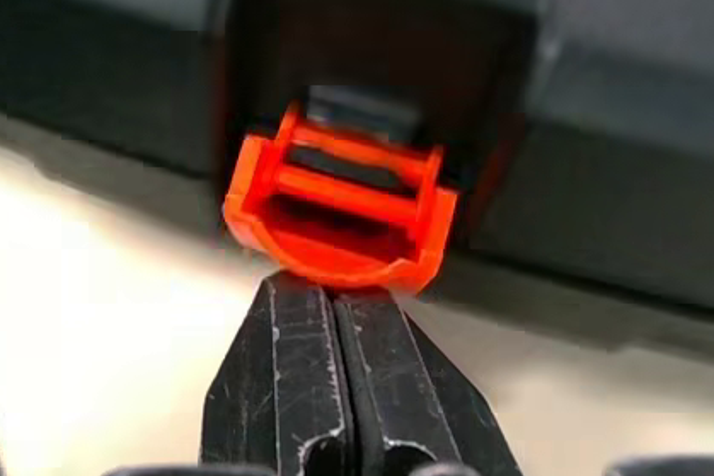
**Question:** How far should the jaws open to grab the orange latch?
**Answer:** The physical width of the orange latch comes out to 0.030 m.

